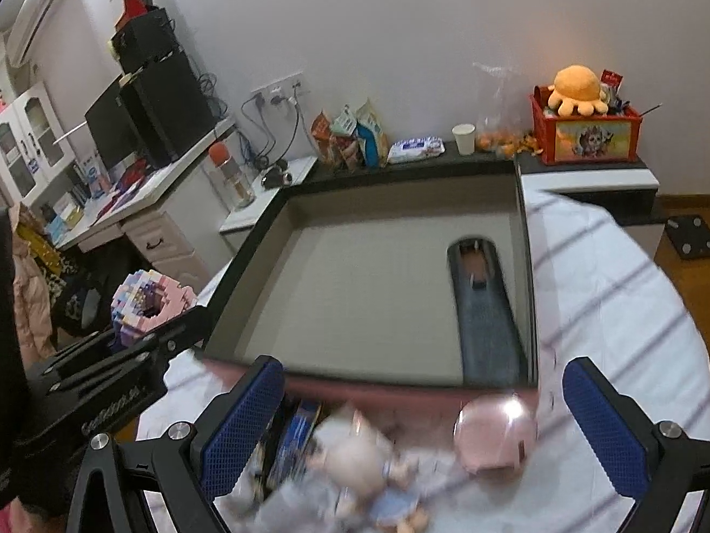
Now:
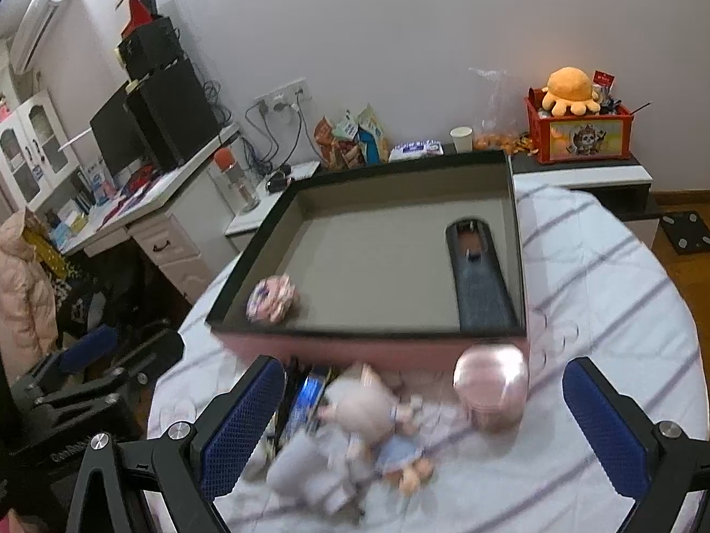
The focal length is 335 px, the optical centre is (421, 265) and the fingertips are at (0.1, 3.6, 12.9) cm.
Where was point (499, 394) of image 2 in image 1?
[502, 450]
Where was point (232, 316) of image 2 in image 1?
[217, 338]
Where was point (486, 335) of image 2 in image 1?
[492, 386]
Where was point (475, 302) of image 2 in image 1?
[479, 338]
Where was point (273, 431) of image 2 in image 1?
[261, 469]
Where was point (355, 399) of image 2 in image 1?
[345, 450]
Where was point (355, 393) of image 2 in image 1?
[345, 443]
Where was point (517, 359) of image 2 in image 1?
[525, 414]
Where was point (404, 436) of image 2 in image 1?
[398, 491]
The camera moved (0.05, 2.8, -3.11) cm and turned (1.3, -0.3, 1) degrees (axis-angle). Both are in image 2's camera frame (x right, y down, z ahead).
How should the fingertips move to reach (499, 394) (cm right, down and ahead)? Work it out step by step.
Match in image 1: (502, 450)
Lens distortion: too large to triangulate
Estimated depth ≈ 17.9 cm
Right of the camera ≈ 4.5 cm
Down from the camera ≈ 7.4 cm
From the fingertips = (right, down, depth) - fingertips = (4.5, 7.4, 17.9) - (0.1, 3.6, 12.9) = (4.4, 3.8, 5.0) cm
Would closing now pinch that exact spot? no
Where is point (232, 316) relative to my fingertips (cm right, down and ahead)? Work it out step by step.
Match in image 1: (217, 338)
Lens distortion: too large to triangulate
Estimated depth ≈ 30.2 cm
Right of the camera ≈ -19.4 cm
Down from the camera ≈ 5.2 cm
From the fingertips = (right, down, depth) - fingertips = (-19.4, 5.2, 30.2) - (0.1, 3.6, 12.9) = (-19.5, 1.6, 17.3) cm
Would closing now pinch that exact spot? no
